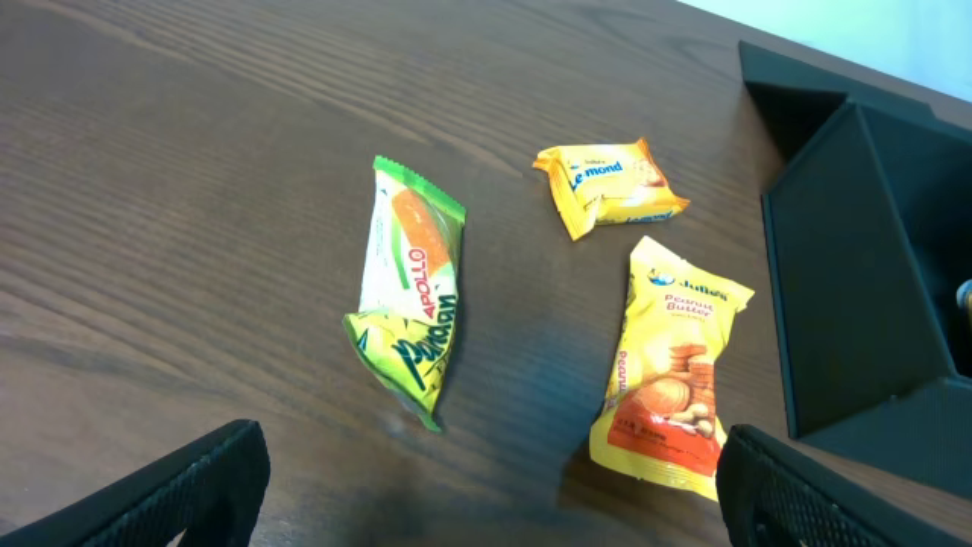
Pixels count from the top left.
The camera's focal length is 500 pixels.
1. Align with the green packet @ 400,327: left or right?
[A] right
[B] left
B
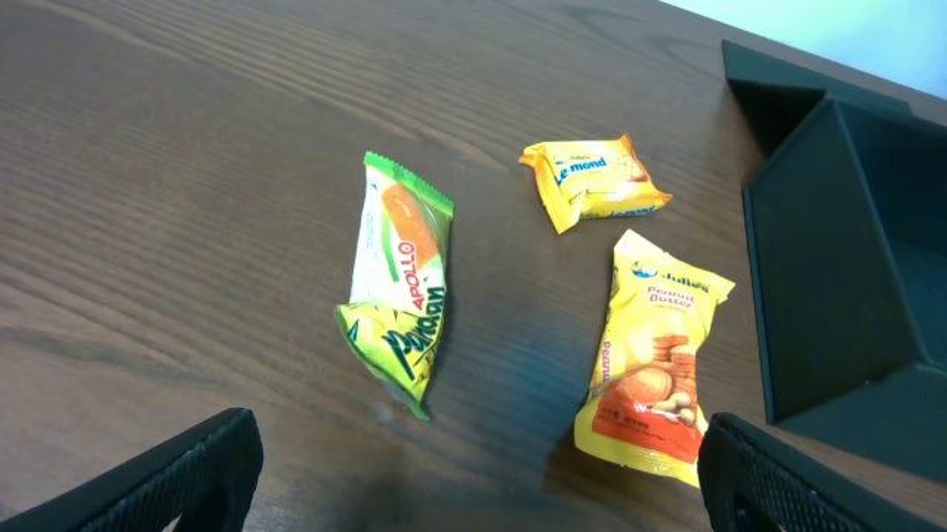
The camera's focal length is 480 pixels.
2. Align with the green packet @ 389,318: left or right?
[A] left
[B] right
A
